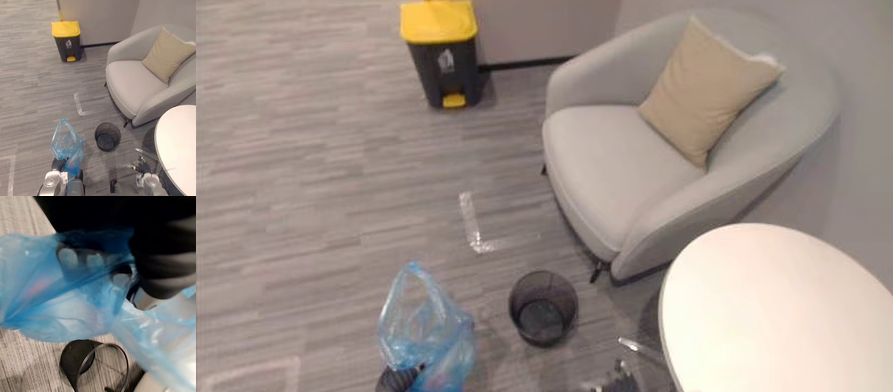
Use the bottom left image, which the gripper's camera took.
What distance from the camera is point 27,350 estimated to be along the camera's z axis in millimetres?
512

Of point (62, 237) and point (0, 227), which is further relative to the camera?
point (0, 227)

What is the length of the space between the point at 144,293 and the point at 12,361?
586mm

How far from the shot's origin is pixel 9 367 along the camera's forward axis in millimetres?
478

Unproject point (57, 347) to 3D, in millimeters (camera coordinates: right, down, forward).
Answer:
(-179, 241, 572)

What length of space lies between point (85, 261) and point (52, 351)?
1.837ft

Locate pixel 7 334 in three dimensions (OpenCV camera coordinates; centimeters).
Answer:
(-32.9, 15.1, 48.6)

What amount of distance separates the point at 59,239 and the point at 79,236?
25 mm

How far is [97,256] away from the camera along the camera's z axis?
111 millimetres

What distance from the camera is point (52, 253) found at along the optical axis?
0.14 meters

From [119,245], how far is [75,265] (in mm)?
44

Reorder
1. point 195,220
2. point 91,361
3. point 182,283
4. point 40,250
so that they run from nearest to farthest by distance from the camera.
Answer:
point 195,220 < point 182,283 < point 40,250 < point 91,361

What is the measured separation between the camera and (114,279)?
0.11 m

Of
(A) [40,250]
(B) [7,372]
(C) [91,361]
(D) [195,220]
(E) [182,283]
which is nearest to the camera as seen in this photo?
(D) [195,220]

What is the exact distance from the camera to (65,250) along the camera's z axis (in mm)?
116

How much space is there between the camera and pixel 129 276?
98mm

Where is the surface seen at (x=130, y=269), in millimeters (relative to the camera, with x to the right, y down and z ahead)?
(26, -19, 96)

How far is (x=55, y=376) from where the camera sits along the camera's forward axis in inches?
21.89

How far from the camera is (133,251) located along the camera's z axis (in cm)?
6.6

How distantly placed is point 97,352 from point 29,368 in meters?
0.32

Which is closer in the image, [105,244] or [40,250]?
[105,244]

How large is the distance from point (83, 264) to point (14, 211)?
0.61 m

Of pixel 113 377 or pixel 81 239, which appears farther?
pixel 113 377
